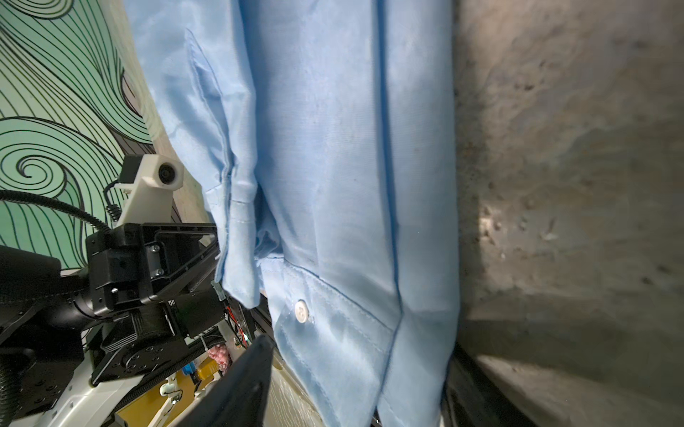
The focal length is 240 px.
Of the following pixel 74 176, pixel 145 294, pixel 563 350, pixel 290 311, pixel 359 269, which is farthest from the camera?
pixel 74 176

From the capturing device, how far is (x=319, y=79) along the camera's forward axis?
0.079 metres

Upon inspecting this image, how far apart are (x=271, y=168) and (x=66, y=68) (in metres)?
0.647

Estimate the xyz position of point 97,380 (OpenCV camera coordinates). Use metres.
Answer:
(-0.288, 0.181, 0.273)

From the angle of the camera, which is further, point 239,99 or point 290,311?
point 290,311

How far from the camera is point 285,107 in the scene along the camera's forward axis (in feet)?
0.314

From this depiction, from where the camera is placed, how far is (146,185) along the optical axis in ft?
0.801

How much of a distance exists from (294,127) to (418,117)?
0.054 meters

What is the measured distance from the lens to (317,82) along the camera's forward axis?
8.0 centimetres

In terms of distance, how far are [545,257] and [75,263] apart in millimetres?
753

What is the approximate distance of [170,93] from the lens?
0.496ft

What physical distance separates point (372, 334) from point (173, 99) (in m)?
0.174

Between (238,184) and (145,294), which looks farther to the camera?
(145,294)

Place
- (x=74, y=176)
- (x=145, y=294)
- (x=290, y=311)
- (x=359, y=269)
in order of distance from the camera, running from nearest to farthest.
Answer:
1. (x=359, y=269)
2. (x=290, y=311)
3. (x=145, y=294)
4. (x=74, y=176)

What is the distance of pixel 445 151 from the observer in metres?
0.062

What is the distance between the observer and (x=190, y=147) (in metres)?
0.153

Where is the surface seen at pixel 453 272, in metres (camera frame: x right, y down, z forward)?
(0.031, 0.017, 0.073)

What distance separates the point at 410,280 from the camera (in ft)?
0.256

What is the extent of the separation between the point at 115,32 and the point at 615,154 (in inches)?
25.12

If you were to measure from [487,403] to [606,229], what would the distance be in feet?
0.153

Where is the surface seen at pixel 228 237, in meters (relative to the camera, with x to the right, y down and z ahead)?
(-0.065, 0.013, 0.126)

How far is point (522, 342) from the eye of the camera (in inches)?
2.83

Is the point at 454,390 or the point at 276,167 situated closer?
the point at 454,390
